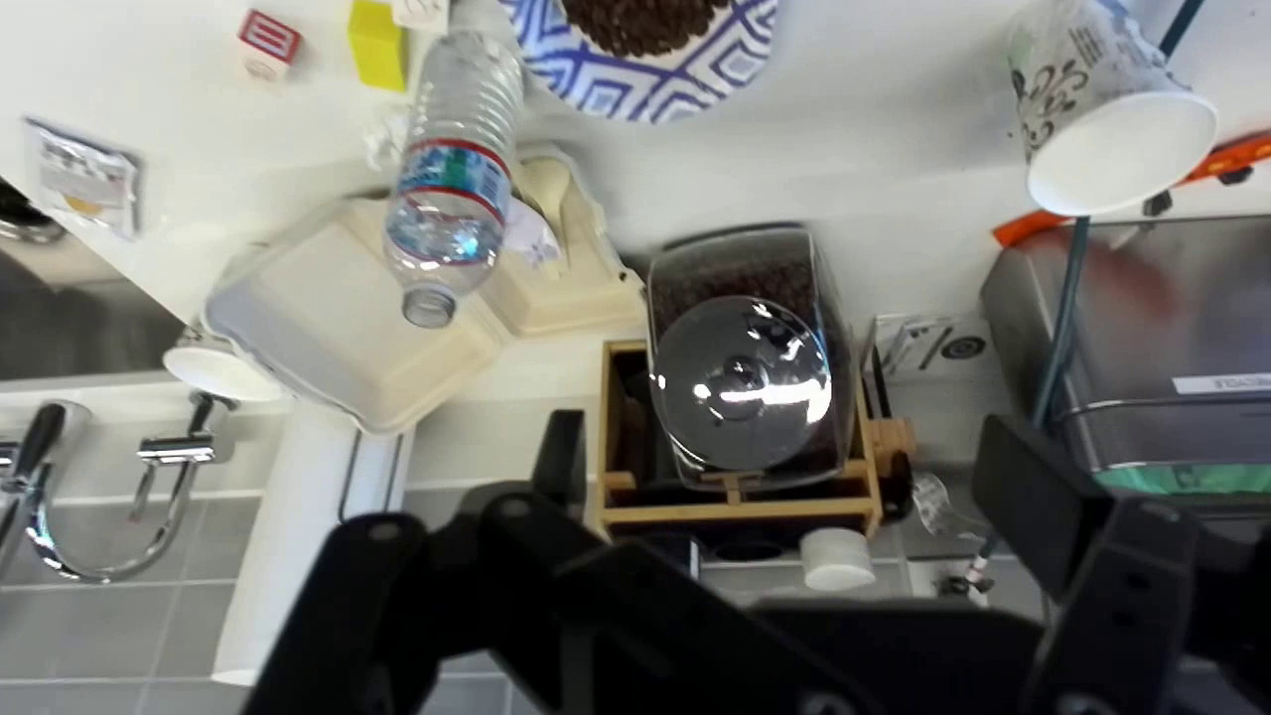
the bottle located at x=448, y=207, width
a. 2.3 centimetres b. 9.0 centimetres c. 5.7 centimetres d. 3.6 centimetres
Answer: c.
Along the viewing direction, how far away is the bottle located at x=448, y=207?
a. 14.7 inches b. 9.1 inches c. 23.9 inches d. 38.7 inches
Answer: a.
